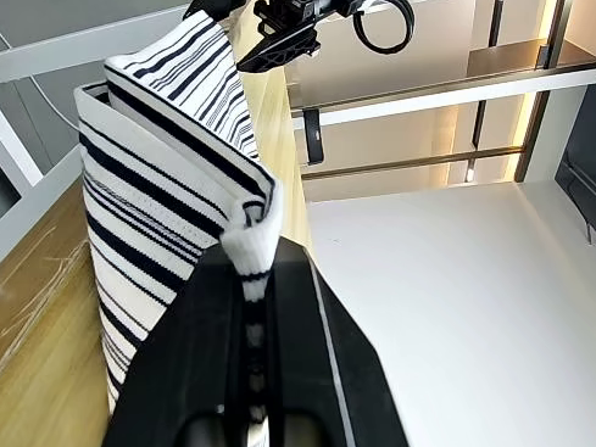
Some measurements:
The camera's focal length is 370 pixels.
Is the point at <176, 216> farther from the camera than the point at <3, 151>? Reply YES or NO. NO.
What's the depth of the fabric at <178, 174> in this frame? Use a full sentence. Relative to the camera, the fabric at <178, 174> sits at a depth of 11.3cm.
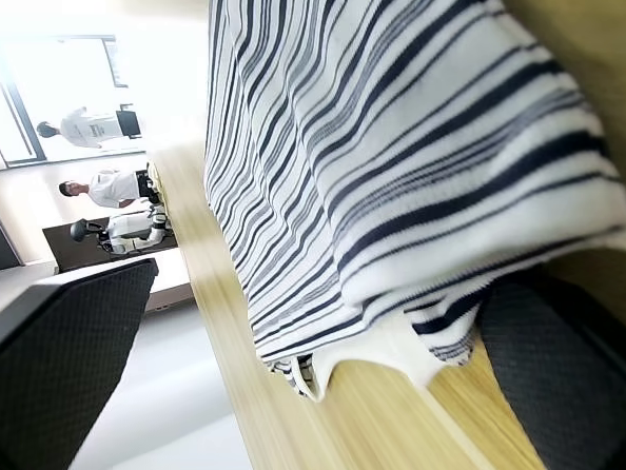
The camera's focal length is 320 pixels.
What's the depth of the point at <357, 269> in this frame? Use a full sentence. Relative to the camera, the point at <357, 269> sits at a depth of 9.1cm.
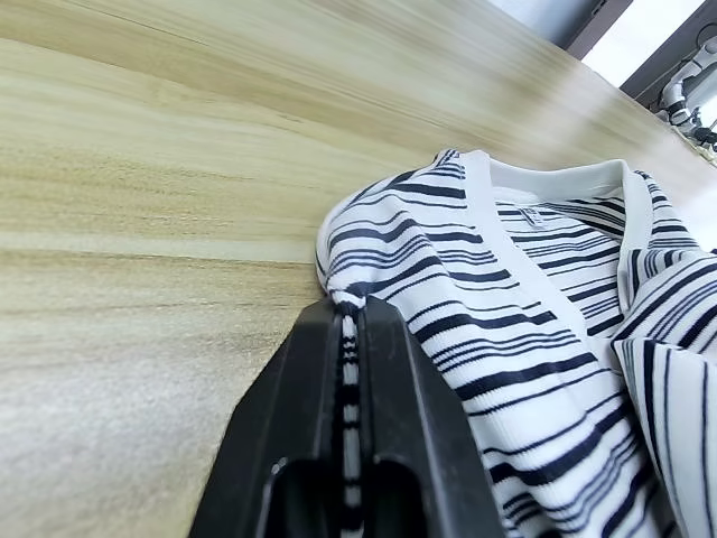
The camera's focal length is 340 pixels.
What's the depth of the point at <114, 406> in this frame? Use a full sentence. Relative to the camera, the point at <114, 406> sits at a depth of 7.0cm.
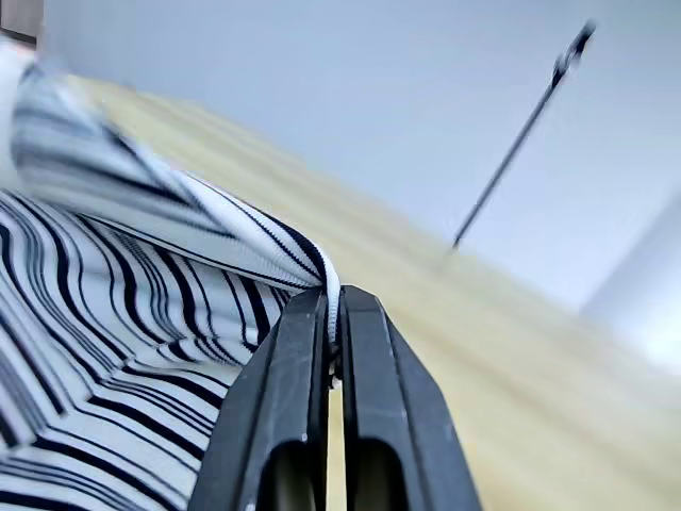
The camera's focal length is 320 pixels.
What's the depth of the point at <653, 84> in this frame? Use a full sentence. Relative to the camera, the point at <653, 84> sits at a depth of 86.4cm.
